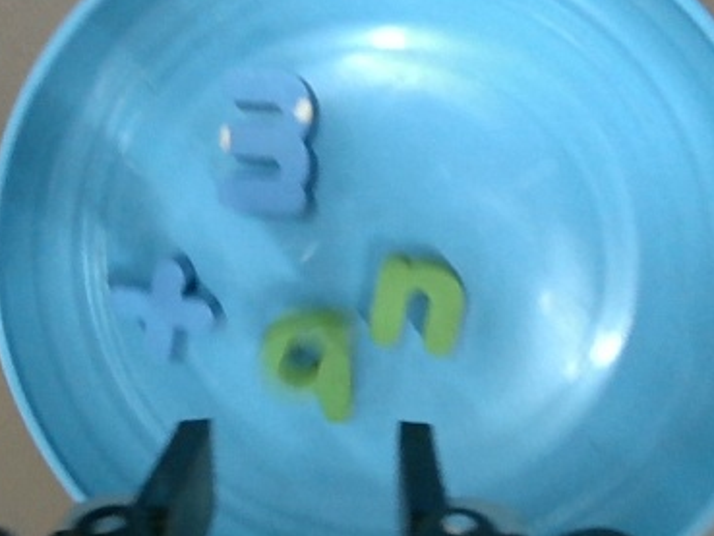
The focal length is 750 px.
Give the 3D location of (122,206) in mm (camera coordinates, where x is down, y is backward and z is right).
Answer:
(-17, -203, -64)

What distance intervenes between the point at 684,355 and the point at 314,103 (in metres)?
0.115

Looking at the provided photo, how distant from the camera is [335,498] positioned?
0.730 feet

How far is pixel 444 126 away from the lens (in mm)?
192

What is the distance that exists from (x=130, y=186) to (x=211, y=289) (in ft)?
0.118

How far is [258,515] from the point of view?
22.2 cm

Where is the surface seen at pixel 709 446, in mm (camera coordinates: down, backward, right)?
(45, -194, 89)

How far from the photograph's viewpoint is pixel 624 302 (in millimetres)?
200

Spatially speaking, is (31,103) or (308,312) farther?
(308,312)

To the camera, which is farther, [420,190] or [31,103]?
[420,190]

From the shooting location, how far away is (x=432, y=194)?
0.650 ft

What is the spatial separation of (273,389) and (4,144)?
98mm

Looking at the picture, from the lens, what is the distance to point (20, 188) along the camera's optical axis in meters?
0.189

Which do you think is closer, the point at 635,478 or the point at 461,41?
the point at 461,41

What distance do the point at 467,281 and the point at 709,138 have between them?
0.070m

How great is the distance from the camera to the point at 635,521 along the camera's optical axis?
0.203 meters

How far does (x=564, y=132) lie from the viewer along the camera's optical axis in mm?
189

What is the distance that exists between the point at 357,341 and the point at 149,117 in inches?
3.26

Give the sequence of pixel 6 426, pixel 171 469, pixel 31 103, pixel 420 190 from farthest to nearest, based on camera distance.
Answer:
pixel 6 426 → pixel 420 190 → pixel 31 103 → pixel 171 469

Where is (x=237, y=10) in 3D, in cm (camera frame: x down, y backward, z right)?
(-6.4, -18.2, -3.0)

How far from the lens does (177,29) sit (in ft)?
0.602

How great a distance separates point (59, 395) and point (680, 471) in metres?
0.167

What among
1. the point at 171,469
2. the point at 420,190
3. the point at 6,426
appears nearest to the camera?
the point at 171,469
